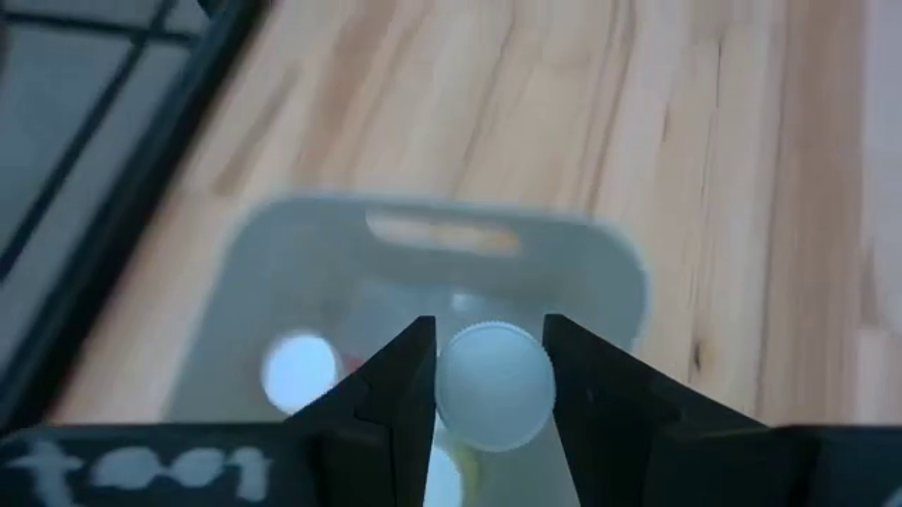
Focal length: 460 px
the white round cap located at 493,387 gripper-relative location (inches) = left 0.1, then down 0.0, then back 0.7
